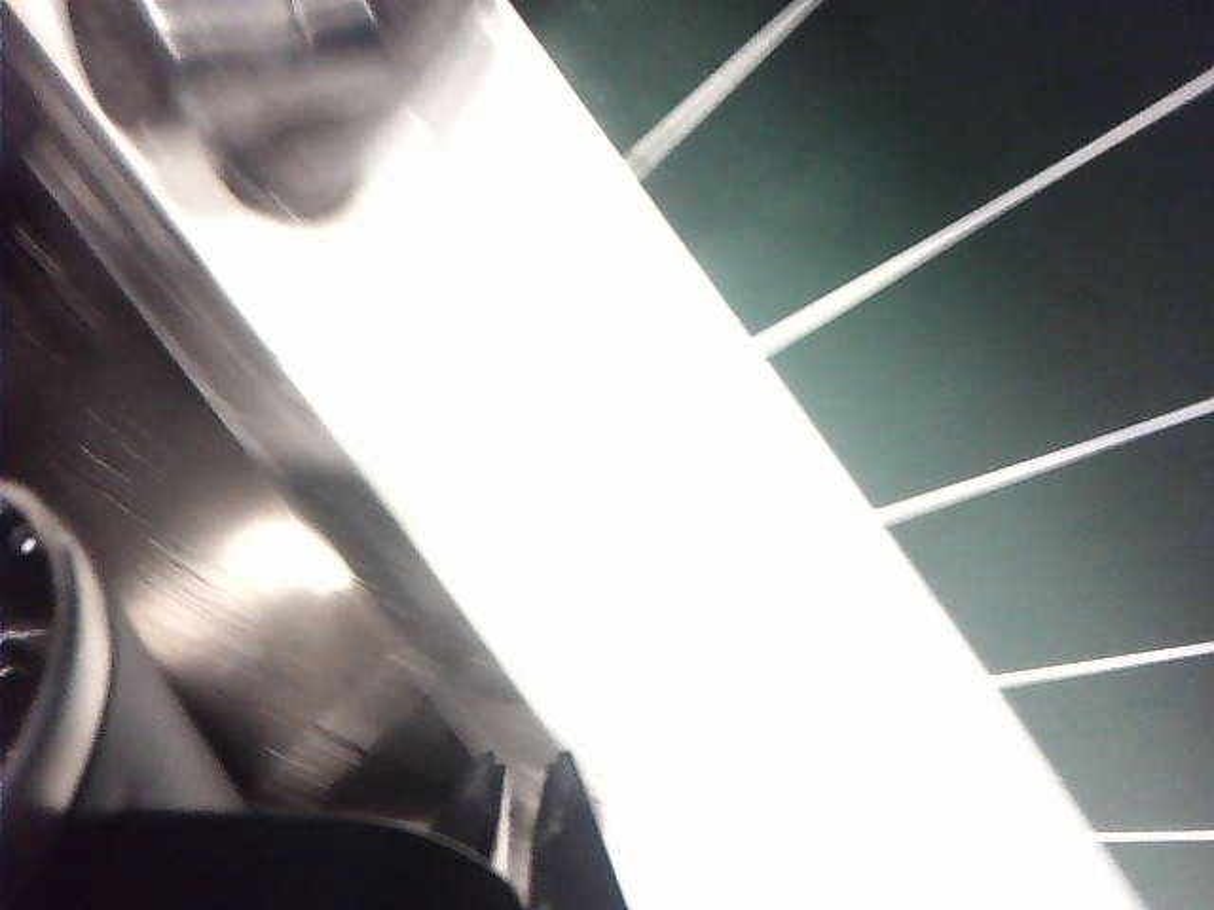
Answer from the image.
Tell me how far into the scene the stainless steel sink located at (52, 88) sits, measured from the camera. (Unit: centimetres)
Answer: 24.2
